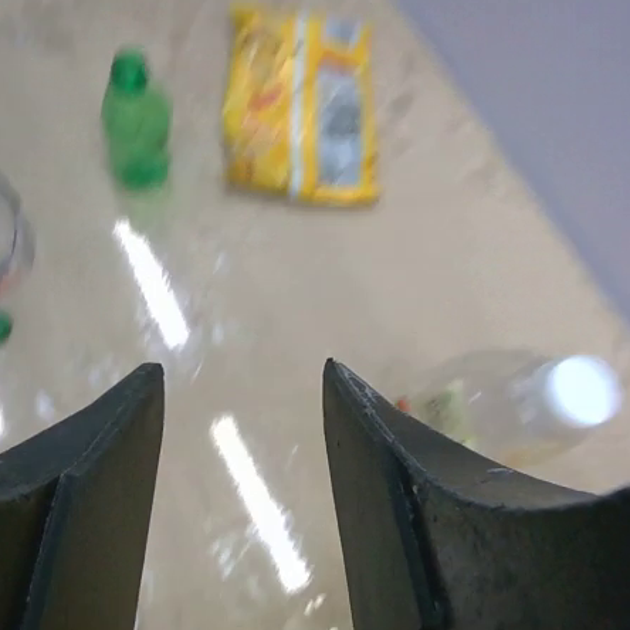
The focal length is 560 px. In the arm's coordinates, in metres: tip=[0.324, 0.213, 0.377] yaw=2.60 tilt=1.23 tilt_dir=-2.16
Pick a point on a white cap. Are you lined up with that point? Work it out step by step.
White cap: at (581, 386)
Spot straight below the gripper: (194, 469)
Gap right in the image ≈ 0.204 m
Gap up in the image ≈ 0.029 m
Image right, in the arm's axes = (cos(yaw), sin(yaw)) = (cos(2.60), sin(2.60)) = (-0.857, 0.516)
Image up, in the arm's axes = (-sin(yaw), cos(yaw)) = (-0.516, -0.857)
Move = gap right × image right + gap up × image up = 0.204 × (-0.857, 0.516) + 0.029 × (-0.516, -0.857) = (-0.190, 0.080) m
Target = tip + move = (0.324, 0.213) + (-0.190, 0.080) = (0.134, 0.293) m
Length of the move = √((-0.190)² + 0.080²) = 0.206 m
Lined up (within 0.02 m)? 0.206 ≥ 0.02, so no
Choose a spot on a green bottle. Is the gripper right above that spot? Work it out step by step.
Green bottle: at (136, 112)
Spot straight below the gripper: (194, 469)
Gap right in the image ≈ -0.061 m
Gap up in the image ≈ 0.277 m
Image right, in the arm's axes = (cos(yaw), sin(yaw)) = (cos(2.60), sin(2.60)) = (-0.857, 0.516)
Image up, in the arm's axes = (-sin(yaw), cos(yaw)) = (-0.516, -0.857)
Move = gap right × image right + gap up × image up = -0.061 × (-0.857, 0.516) + 0.277 × (-0.516, -0.857) = (-0.091, -0.269) m
Target = tip + move = (0.324, 0.213) + (-0.091, -0.269) = (0.233, -0.056) m
Length of the move = √((-0.091)² + (-0.269)²) = 0.284 m
Lined up (within 0.02 m)? 0.284 ≥ 0.02, so no
